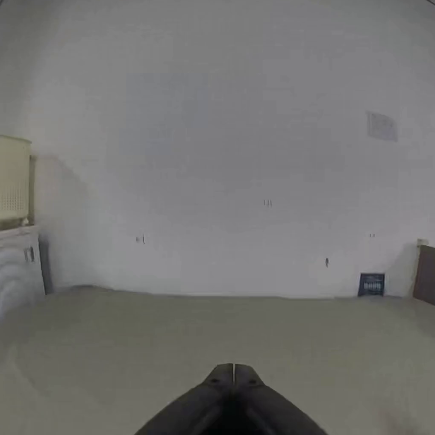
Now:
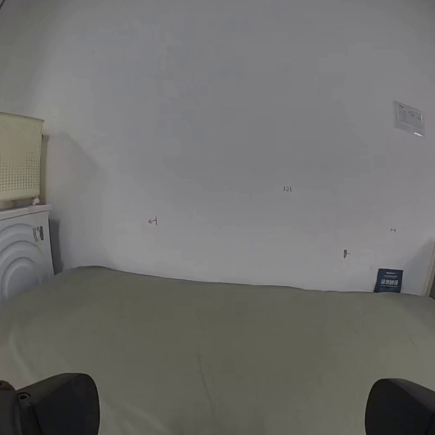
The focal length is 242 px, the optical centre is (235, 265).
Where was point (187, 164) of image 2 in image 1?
[172, 182]
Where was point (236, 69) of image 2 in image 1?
[216, 89]
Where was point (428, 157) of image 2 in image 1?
[404, 164]
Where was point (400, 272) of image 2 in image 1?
[382, 276]
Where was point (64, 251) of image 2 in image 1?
[54, 270]
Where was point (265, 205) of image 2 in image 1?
[247, 219]
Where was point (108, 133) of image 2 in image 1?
[94, 154]
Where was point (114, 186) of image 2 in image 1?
[102, 206]
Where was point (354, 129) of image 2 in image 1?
[330, 141]
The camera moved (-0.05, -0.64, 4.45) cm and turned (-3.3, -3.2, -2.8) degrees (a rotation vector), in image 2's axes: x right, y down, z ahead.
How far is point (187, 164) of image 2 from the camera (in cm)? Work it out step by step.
In image 1: (172, 182)
Lens distortion: too large to triangulate
Estimated depth ≈ 106.8 cm
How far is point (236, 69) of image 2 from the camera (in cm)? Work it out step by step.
In image 1: (216, 89)
Lens distortion: too large to triangulate
Estimated depth ≈ 92.3 cm
